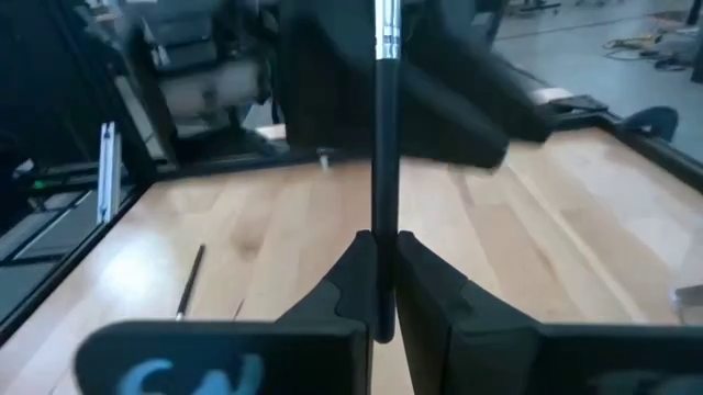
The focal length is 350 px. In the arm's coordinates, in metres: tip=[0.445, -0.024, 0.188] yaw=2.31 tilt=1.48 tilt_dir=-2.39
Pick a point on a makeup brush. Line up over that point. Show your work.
Makeup brush: at (385, 132)
Spot straight below the gripper: (384, 253)
Offset right in the picture ≈ 0.004 m
Offset up in the picture ≈ 0.012 m
Picture right, in the arm's axes = (cos(yaw), sin(yaw)) = (cos(2.31), sin(2.31)) = (-0.674, 0.739)
Picture up, in the arm's axes = (-sin(yaw), cos(yaw)) = (-0.739, -0.674)
Move = offset right × picture right + offset up × picture up = 0.004 × (-0.674, 0.739) + 0.012 × (-0.739, -0.674) = (-0.012, -0.005) m
Target = tip + move = (0.445, -0.024) + (-0.012, -0.005) = (0.433, -0.029) m
Length of the move = √((-0.012)² + (-0.005)²) = 0.013 m
Already lined up (within 0.02 m)? 0.013 < 0.02, so yes
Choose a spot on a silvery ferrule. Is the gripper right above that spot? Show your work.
Silvery ferrule: at (385, 38)
Spot straight below the gripper: (384, 253)
Offset right in the picture ≈ 0.007 m
Offset up in the picture ≈ 0.022 m
Picture right, in the arm's axes = (cos(yaw), sin(yaw)) = (cos(2.31), sin(2.31)) = (-0.674, 0.739)
Picture up, in the arm's axes = (-sin(yaw), cos(yaw)) = (-0.739, -0.674)
Move = offset right × picture right + offset up × picture up = 0.007 × (-0.674, 0.739) + 0.022 × (-0.739, -0.674) = (-0.021, -0.010) m
Target = tip + move = (0.445, -0.024) + (-0.021, -0.010) = (0.424, -0.034) m
Length of the move = √((-0.021)² + (-0.010)²) = 0.023 m
Lined up (within 0.02 m)? 0.023 ≥ 0.02, so no
